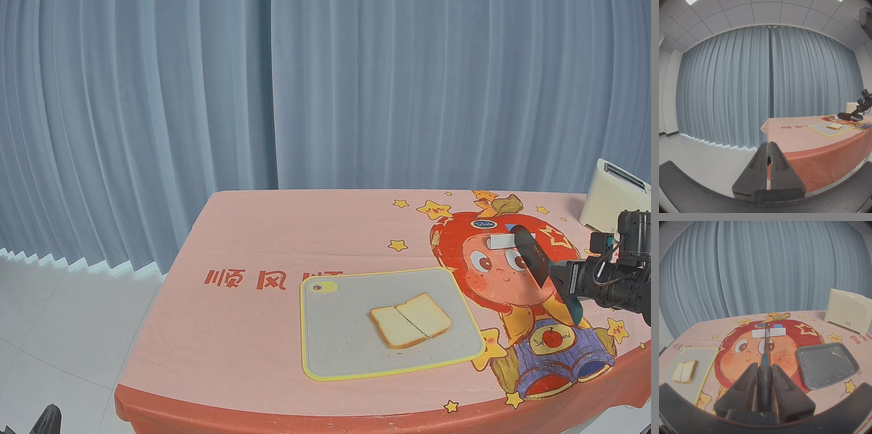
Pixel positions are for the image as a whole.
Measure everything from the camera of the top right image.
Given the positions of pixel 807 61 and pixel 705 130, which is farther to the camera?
pixel 705 130

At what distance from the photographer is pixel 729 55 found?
1233 millimetres

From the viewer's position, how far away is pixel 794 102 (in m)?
1.255

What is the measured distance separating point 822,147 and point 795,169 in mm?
119

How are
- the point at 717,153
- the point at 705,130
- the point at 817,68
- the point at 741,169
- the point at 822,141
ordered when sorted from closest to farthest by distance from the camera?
the point at 822,141
the point at 741,169
the point at 717,153
the point at 817,68
the point at 705,130

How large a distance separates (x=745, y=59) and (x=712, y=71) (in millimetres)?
779

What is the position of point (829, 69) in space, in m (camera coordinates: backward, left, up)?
(-1.150, -1.402, 0.819)

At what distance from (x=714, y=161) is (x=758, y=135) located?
90.4 cm

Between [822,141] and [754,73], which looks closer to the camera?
[822,141]

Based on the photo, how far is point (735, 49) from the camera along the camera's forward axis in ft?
4.062

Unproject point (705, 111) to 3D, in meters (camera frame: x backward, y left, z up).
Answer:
(-1.303, 1.331, -0.121)

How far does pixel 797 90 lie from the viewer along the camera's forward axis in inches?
47.67

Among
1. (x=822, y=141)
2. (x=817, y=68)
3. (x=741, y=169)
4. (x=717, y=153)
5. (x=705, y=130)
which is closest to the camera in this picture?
(x=822, y=141)

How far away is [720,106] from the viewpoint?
1300 mm

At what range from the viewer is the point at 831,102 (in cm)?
119.6

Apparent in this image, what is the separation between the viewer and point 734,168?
0.800 m

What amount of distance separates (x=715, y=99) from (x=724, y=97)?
0.700ft

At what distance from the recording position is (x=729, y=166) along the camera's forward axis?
83.0 centimetres

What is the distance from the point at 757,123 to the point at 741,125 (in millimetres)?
339

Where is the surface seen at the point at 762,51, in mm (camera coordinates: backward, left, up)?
(-1207, 63, 1094)

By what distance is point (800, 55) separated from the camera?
3.914 feet

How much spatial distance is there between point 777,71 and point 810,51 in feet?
3.191

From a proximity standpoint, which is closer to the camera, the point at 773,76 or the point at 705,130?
the point at 773,76
